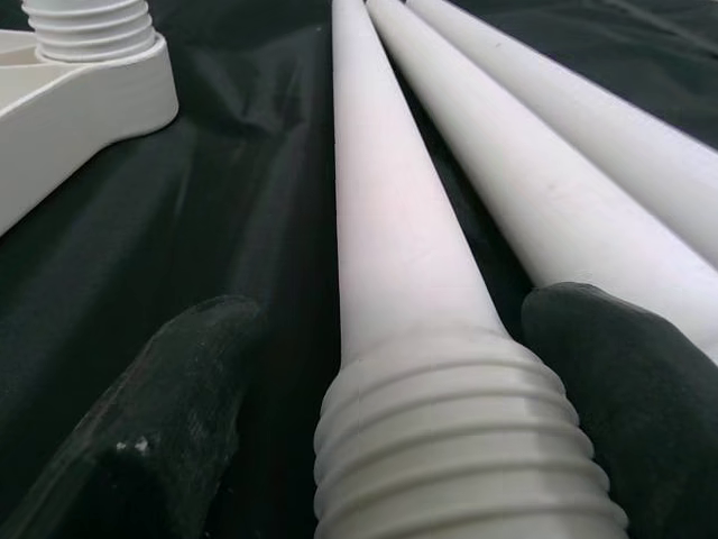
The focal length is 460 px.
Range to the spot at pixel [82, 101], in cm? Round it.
18 cm.
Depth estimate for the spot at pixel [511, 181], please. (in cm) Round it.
15 cm.
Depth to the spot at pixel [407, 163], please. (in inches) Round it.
6 in.
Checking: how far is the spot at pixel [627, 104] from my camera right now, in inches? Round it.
7 in.
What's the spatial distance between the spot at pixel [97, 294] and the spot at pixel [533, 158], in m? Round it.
0.14 m.
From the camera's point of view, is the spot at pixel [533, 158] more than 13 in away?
No.
